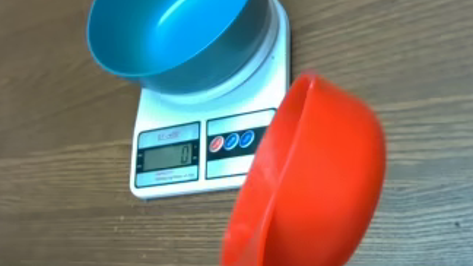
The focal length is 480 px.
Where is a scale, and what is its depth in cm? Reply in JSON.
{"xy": [200, 129], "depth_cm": 42.6}
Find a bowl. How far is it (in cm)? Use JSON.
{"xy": [177, 27], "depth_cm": 46.5}
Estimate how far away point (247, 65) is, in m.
0.41
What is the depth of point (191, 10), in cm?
46.5
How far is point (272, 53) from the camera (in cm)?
42.5
